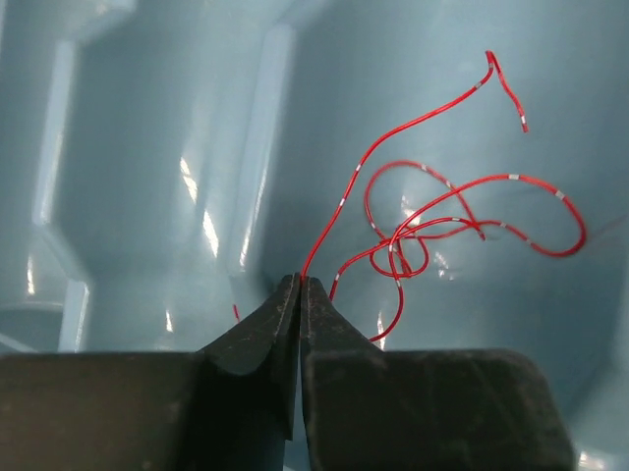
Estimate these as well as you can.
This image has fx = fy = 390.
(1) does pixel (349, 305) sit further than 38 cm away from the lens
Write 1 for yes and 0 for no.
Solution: 0
